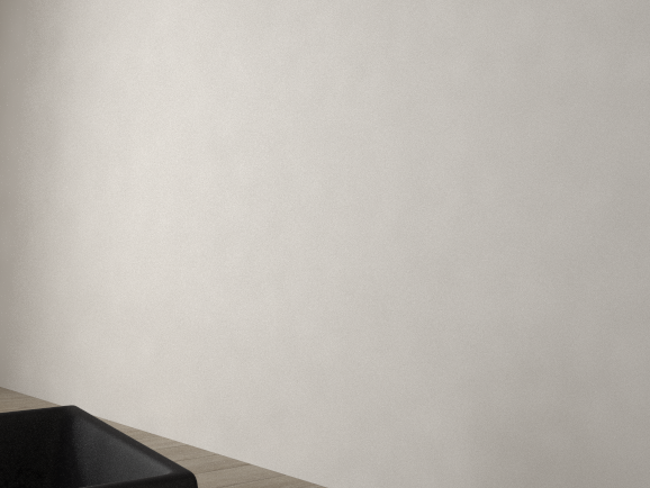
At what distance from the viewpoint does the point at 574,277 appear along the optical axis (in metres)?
3.08

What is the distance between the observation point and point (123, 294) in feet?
15.1

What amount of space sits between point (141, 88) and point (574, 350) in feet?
7.99

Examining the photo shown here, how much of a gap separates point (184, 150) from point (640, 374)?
2.25m

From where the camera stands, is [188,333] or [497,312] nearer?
[497,312]

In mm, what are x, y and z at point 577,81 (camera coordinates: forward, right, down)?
(3102, 781, -502)

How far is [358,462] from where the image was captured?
3629 mm

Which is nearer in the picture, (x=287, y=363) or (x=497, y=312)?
(x=497, y=312)

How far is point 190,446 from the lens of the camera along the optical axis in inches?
167

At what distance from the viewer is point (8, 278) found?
208 inches

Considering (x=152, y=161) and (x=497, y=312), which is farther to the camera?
(x=152, y=161)

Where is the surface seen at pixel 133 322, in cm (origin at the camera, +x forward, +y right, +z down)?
(456, -88, 36)

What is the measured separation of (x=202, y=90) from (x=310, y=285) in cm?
104

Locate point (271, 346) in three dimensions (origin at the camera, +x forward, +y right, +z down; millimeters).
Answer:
(3953, -212, 410)

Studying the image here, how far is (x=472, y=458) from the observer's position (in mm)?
3295

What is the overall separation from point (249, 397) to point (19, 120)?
2177 mm

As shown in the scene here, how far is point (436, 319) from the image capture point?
3.42 m

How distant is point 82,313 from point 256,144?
54.8 inches

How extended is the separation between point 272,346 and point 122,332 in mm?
984

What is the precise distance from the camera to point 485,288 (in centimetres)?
329

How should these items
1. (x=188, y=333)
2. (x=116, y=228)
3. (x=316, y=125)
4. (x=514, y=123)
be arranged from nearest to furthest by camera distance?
1. (x=514, y=123)
2. (x=316, y=125)
3. (x=188, y=333)
4. (x=116, y=228)

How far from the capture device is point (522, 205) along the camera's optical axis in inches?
126

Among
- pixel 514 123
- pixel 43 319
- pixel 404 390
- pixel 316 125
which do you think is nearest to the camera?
pixel 514 123
